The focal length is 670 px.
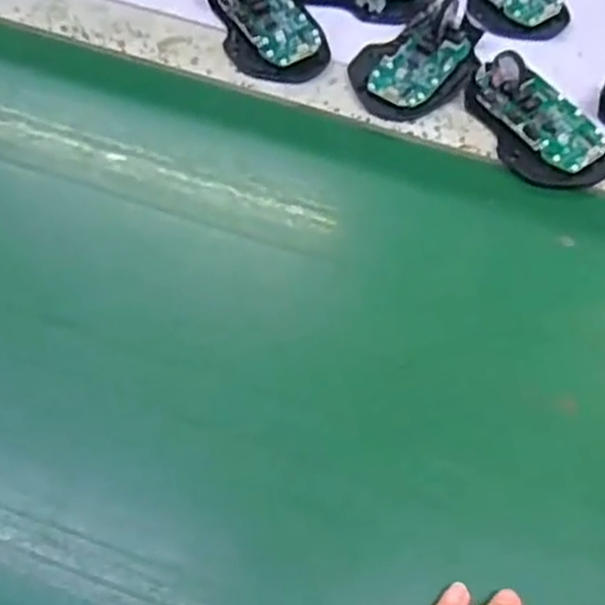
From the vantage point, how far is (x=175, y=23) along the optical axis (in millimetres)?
543

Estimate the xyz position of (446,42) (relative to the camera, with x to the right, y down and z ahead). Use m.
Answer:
(0.103, -0.185, 0.541)

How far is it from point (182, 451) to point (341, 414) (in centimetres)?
9.9

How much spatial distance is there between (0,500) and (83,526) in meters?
0.046

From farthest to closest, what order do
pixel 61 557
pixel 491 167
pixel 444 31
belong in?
pixel 444 31, pixel 491 167, pixel 61 557

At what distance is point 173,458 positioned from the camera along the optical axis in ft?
1.169

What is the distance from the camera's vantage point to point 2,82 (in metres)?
0.490

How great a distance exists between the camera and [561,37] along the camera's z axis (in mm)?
570

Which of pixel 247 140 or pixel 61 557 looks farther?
pixel 247 140

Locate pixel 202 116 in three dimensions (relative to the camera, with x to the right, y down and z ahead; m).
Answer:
(-0.071, -0.126, 0.494)

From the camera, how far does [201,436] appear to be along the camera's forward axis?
366 mm

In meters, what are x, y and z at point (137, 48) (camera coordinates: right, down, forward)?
(-0.124, -0.182, 0.526)

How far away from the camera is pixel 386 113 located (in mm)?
505

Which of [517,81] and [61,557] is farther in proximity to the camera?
[517,81]

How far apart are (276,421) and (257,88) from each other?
252mm

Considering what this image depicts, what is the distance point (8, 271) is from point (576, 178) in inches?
14.72

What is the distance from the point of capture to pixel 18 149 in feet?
1.491

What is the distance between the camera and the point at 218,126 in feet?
1.614

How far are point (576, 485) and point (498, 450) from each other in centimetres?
4.6

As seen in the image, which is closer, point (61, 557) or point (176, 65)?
point (61, 557)

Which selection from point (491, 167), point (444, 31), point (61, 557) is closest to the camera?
point (61, 557)

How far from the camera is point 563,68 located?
1.805 ft

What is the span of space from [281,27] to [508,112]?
0.175m
